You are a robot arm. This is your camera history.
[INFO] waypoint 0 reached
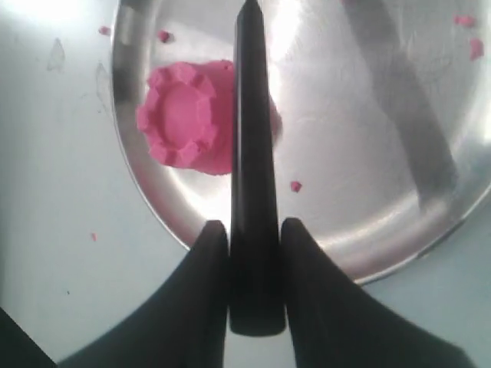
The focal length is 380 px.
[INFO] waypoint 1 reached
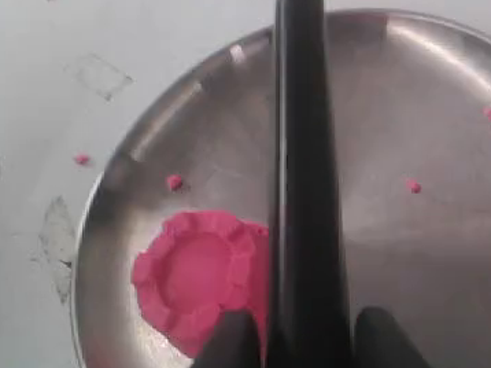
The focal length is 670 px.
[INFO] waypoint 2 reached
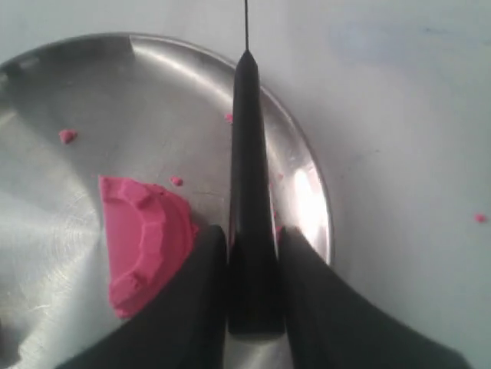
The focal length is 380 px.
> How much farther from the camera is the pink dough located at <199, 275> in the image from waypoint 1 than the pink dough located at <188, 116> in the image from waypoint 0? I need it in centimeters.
8.8 cm.
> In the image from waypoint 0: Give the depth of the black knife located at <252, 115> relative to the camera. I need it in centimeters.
Roughly 12.8 cm.
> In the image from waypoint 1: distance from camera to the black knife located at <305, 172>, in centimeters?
Roughly 12.4 cm.
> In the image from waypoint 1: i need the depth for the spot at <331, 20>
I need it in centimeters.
Roughly 39.7 cm.
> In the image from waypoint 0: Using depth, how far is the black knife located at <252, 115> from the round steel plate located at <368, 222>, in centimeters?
Roughly 10.8 cm.
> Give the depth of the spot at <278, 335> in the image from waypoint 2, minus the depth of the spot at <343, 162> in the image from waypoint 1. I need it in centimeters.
-29.4 cm.
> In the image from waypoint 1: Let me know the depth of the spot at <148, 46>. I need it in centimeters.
Roughly 46.0 cm.
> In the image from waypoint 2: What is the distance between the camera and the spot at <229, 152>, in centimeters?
Roughly 23.8 cm.
